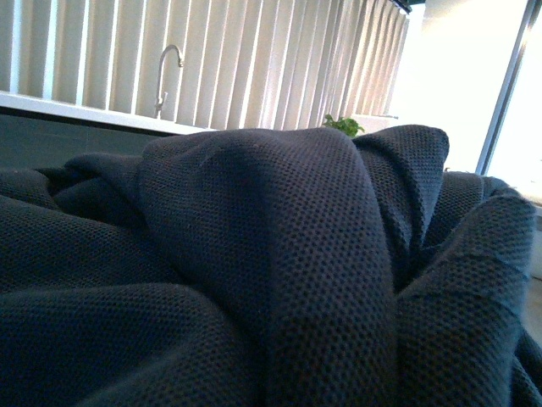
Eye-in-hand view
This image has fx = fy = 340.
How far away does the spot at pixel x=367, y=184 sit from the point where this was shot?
62 millimeters

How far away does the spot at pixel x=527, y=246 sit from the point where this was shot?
61 millimeters

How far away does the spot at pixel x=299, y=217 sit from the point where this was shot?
57 millimeters

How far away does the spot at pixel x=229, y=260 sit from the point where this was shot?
62 millimeters

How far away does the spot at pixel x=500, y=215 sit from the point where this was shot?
63 millimeters

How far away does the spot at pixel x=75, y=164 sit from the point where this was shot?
98 millimeters

